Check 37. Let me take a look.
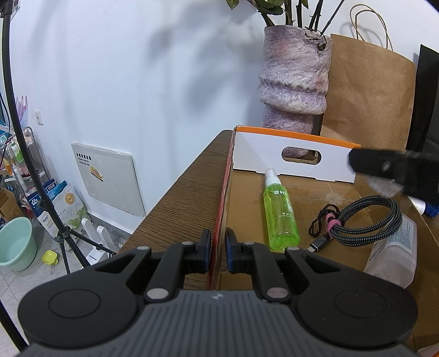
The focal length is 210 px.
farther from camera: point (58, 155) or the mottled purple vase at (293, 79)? point (58, 155)
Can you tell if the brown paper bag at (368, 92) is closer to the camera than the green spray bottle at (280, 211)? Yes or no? no
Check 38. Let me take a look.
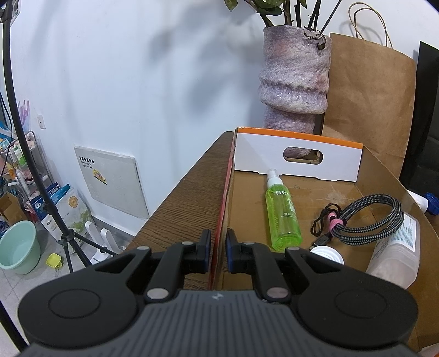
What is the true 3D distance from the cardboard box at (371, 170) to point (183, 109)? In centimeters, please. 46.5
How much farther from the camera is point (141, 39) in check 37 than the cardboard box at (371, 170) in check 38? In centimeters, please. 17.6
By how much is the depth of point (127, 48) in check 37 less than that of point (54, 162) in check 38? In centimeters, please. 53.3
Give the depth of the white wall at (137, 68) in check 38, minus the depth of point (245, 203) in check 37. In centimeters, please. 22.8
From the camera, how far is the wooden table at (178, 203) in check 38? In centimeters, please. 26.8
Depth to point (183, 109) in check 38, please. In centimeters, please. 52.6
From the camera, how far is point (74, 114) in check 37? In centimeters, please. 68.9
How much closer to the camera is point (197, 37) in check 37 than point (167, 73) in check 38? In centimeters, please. 8.1
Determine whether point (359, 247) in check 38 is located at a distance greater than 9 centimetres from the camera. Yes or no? yes
